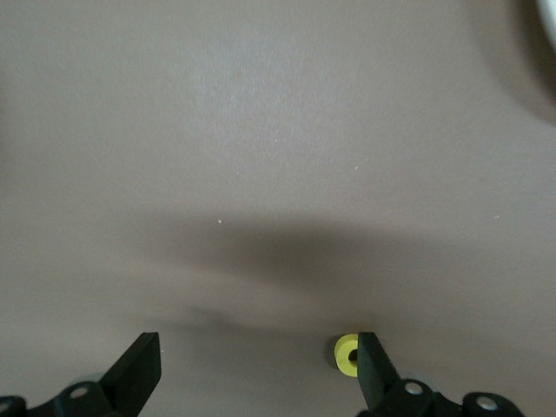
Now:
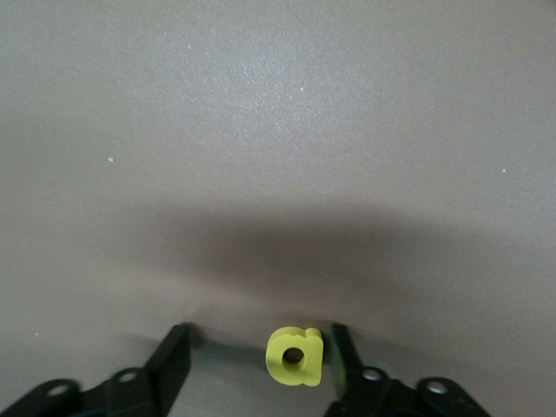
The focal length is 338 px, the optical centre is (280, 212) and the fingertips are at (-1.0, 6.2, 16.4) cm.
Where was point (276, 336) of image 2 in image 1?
[344, 342]
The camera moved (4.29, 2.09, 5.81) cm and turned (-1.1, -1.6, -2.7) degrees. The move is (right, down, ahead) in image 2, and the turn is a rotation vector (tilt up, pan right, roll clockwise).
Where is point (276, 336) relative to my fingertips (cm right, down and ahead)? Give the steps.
Match in image 1: (344, 342)
Lens distortion: small
Without the rotation = (344, 342) rotated by (1.1, 1.6, 2.7) degrees = (347, 338)
Disparity in x = 347 − 276 = 71 px
Pixels from centre = 347 − 280 = 67 px
Depth = (focal length × move right − pixels from centre × move ahead) / disparity = (338 × 4.29 − 67 × 5.81) / 71 = (1450.02 − 389.27) / 71 = 1060.75 / 71 = 14.9 cm
Right of the camera = (x − centre x) × depth / focal length = (276 − 280) × 14.9 / 338 = -0.2 cm
Down from the camera = (y − centre y) × depth / focal length = (336 − 212) × 14.9 / 338 = 5.5 cm
From the fingertips = (right, down, depth) − fingertips = (-0.2, 5.5, 14.9) − (-1.0, 6.2, 16.4) = (0.8, -0.7, -1.5) cm
Would the fingertips close on that exact spot? yes
